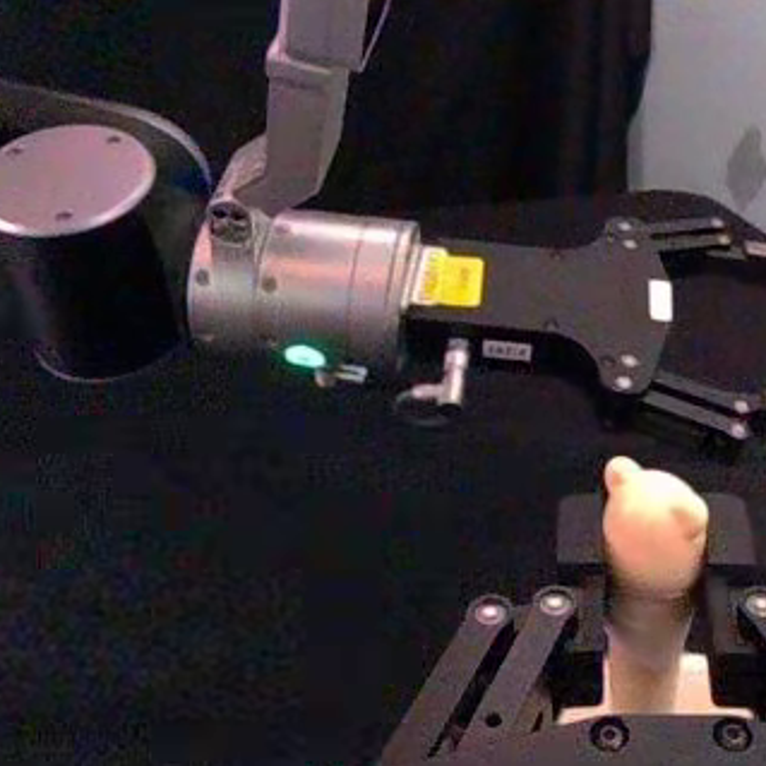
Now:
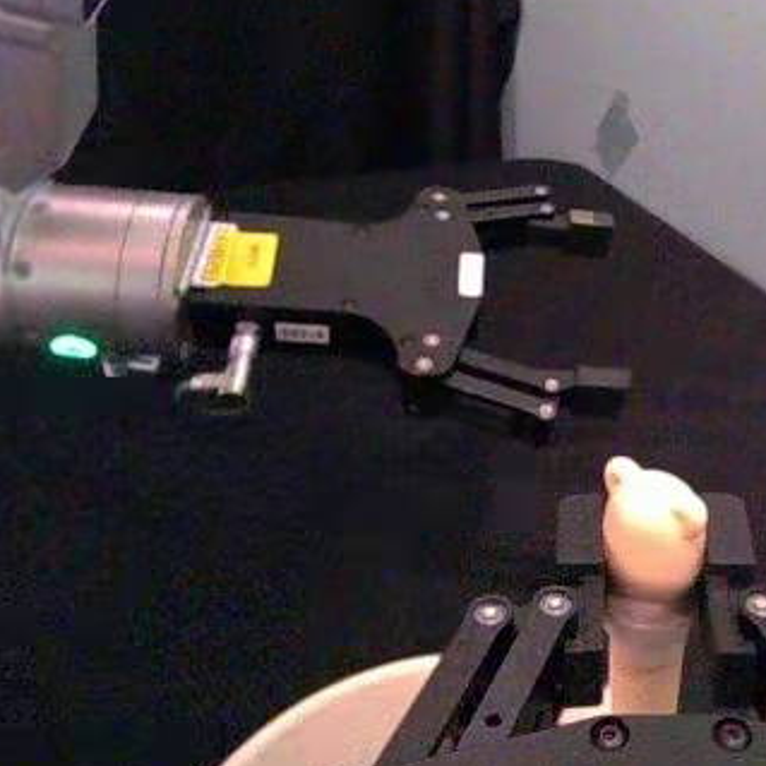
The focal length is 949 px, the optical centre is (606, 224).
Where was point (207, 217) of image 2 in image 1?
[419, 241]
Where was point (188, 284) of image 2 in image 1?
[408, 302]
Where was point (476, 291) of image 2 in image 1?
[666, 316]
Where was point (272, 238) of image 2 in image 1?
[478, 262]
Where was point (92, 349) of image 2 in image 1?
[321, 359]
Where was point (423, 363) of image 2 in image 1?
[623, 382]
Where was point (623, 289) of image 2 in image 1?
[760, 319]
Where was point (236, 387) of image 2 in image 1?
[454, 398]
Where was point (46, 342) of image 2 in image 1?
[283, 350]
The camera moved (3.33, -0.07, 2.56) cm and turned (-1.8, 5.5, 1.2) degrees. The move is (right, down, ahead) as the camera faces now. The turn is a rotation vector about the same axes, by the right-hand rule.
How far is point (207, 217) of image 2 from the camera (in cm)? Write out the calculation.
In image 1: (419, 241)
Lens distortion: small
Without the rotation = (419, 241) rotated by (1.8, -5.5, -1.2) degrees = (322, 216)
Shift in x = 322 - 207 = 115 px
Pixels from centre = 322 - 606 = -284 px
Depth = (focal length * move right - pixels from centre * move ahead) / shift = (949 * 3.33 - (-284) * 2.56) / 115 = (3160.17 - (-727.04)) / 115 = 3887.21 / 115 = 33.8 cm
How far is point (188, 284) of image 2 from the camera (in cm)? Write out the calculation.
In image 1: (408, 302)
Lens distortion: small
Without the rotation = (408, 302) rotated by (1.8, -5.5, -1.2) degrees = (313, 279)
Shift in x = 313 - 188 = 125 px
Pixels from centre = 313 - 606 = -293 px
Depth = (focal length * move right - pixels from centre * move ahead) / shift = (949 * 3.33 - (-293) * 2.56) / 125 = (3160.17 - (-750.08)) / 125 = 3910.25 / 125 = 31.3 cm
